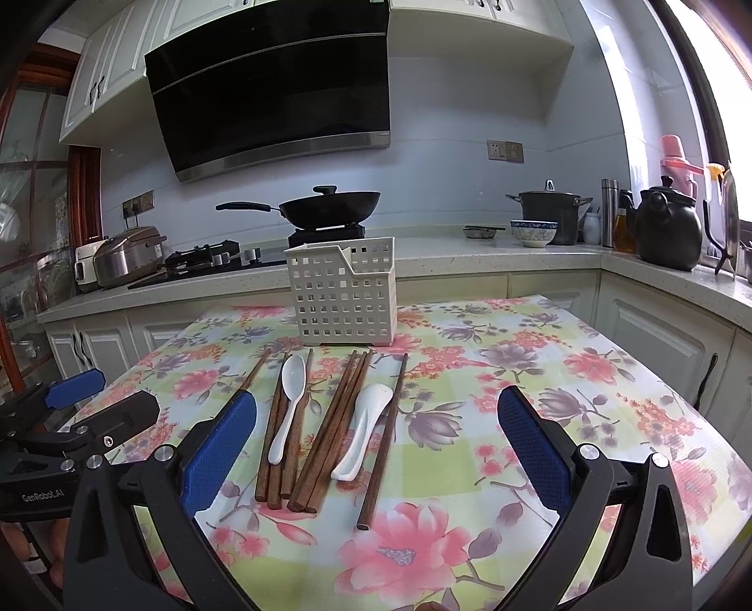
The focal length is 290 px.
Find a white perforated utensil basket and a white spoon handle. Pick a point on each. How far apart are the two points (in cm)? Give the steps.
White perforated utensil basket: pixel (340, 283), depth ≈ 39.4 cm
White spoon handle: pixel (278, 446), depth ≈ 21.1 cm
Offset across the image ≈ 15.3 cm
Depth offset = 39.4 - 21.1 = 18.3 cm
Total distance = sqrt(offset across the image^2 + depth offset^2) = sqrt(15.3^2 + 18.3^2) = 23.9 cm
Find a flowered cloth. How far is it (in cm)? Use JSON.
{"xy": [460, 522], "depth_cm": 14.8}
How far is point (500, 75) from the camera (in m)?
0.909
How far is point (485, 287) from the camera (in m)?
0.617
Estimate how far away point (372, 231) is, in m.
1.132
